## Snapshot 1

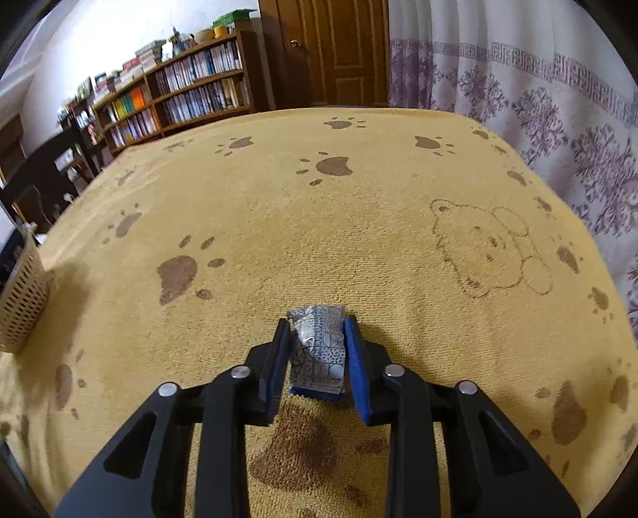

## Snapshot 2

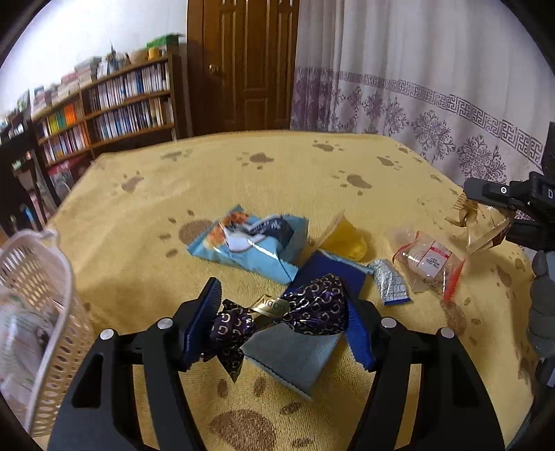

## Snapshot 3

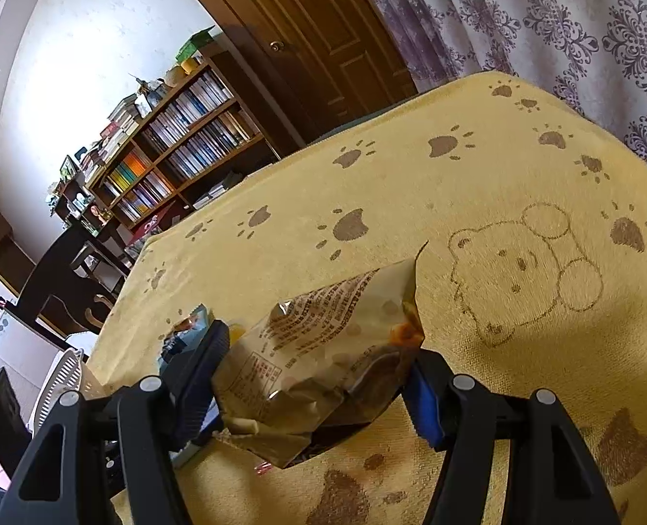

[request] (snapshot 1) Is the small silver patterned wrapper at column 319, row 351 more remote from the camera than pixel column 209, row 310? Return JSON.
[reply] {"value": false}
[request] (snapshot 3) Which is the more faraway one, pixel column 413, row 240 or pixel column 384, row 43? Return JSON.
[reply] {"value": "pixel column 384, row 43"}
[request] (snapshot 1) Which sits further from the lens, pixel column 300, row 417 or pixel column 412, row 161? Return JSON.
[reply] {"value": "pixel column 412, row 161"}
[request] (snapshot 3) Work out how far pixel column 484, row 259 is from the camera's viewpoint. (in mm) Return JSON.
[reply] {"value_mm": 192}
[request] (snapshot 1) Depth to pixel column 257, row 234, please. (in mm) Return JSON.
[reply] {"value_mm": 183}
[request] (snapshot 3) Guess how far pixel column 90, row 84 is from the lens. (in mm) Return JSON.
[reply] {"value_mm": 1437}
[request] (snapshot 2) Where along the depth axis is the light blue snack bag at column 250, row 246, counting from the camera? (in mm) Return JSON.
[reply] {"value_mm": 156}
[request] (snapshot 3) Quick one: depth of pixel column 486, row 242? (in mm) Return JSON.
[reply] {"value_mm": 198}
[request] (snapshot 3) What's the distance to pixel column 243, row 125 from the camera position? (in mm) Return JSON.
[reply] {"value_mm": 1507}
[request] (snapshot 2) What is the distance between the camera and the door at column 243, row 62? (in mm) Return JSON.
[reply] {"value_mm": 1229}
